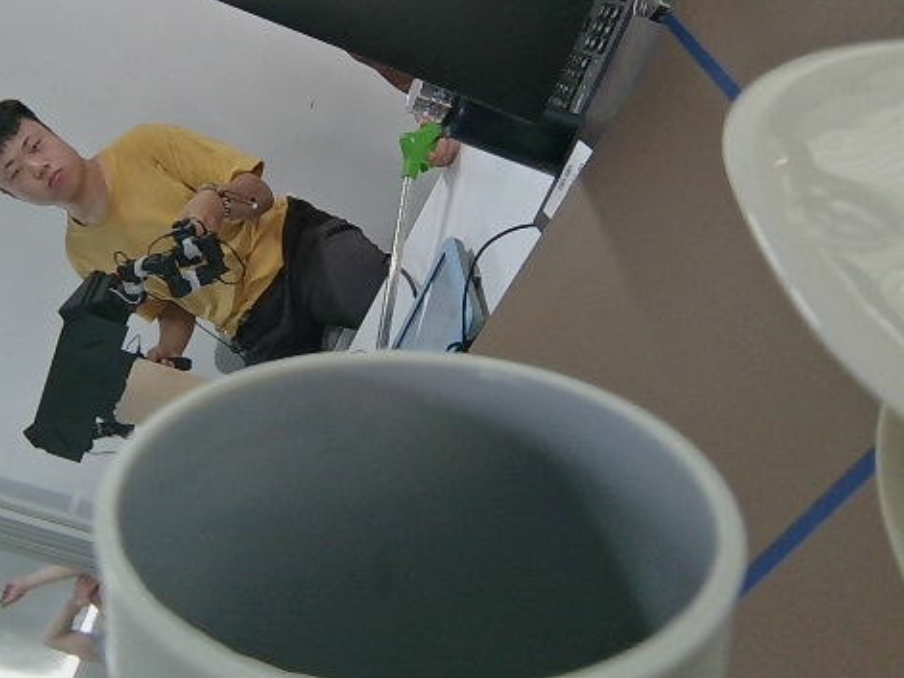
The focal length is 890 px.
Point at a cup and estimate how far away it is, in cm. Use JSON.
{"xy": [417, 527], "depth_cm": 15.6}
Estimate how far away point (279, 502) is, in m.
0.151
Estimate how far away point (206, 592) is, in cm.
14.0
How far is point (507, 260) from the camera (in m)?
1.137
